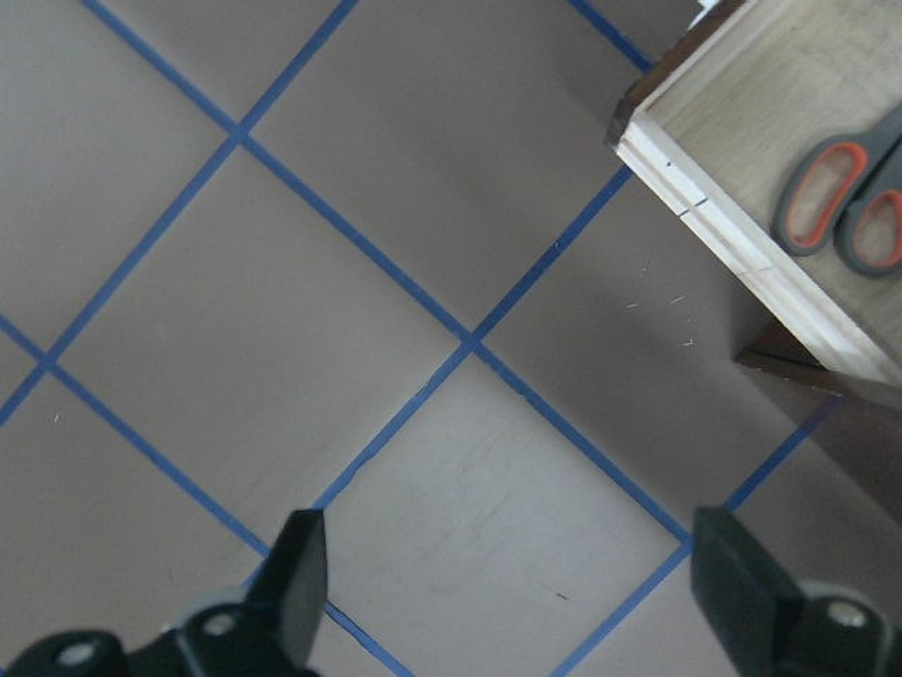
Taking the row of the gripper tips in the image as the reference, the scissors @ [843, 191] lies above it.
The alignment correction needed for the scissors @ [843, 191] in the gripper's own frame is 206 millimetres right and 119 millimetres up.
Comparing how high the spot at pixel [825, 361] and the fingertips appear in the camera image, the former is higher.
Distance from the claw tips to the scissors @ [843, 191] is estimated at 323 millimetres.
